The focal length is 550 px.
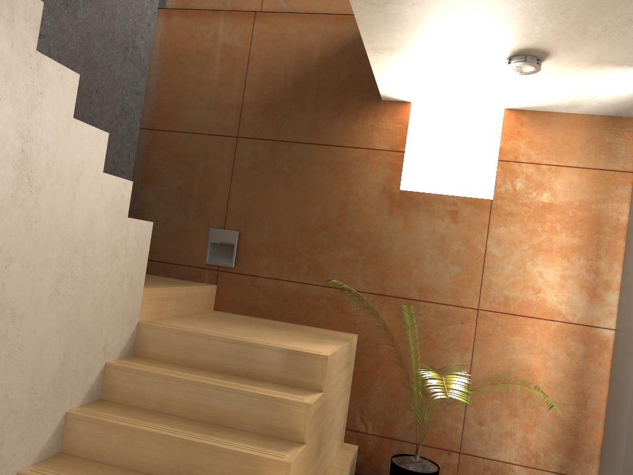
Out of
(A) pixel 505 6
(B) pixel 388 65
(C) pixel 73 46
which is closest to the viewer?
(A) pixel 505 6

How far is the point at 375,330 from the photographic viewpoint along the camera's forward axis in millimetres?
3652

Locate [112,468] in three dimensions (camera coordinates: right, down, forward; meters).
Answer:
(-0.87, 0.99, 2.34)

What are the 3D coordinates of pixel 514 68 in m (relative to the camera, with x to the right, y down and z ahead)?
(1.01, -0.86, 2.80)

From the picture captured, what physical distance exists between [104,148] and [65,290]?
0.65 meters

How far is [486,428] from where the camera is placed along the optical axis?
346 centimetres

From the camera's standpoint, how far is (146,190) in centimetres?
409

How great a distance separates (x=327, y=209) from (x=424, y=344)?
111 cm

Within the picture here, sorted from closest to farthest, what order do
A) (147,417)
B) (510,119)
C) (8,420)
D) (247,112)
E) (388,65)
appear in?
(8,420) < (147,417) < (388,65) < (510,119) < (247,112)

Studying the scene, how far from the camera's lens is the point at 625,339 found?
313 centimetres

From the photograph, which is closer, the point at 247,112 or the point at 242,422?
the point at 242,422

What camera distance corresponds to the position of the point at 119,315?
2.75 meters

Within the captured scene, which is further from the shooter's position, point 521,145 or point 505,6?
point 521,145

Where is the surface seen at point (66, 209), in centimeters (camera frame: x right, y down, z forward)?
(-104, -11, 227)

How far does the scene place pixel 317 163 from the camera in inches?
150

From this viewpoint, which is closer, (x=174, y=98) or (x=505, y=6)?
(x=505, y=6)

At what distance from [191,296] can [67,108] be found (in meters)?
1.62

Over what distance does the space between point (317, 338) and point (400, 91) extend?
165cm

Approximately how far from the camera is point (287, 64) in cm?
392

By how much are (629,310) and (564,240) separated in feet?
1.82

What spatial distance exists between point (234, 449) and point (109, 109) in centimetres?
255

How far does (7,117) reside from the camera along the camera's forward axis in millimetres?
1916

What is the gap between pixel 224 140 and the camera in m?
3.98
